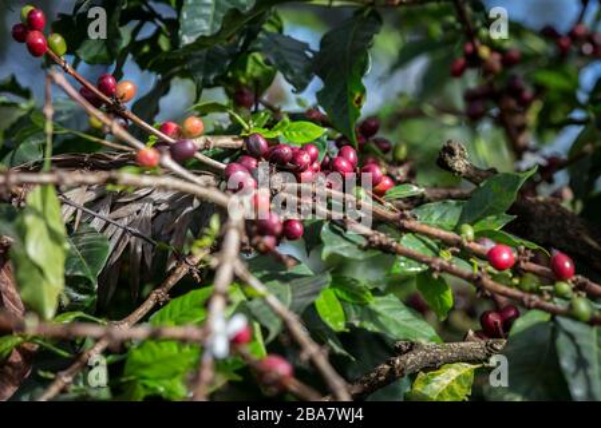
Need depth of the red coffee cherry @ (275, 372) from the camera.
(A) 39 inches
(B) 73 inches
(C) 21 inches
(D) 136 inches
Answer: C
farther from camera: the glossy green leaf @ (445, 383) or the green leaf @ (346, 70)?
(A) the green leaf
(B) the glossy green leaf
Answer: A
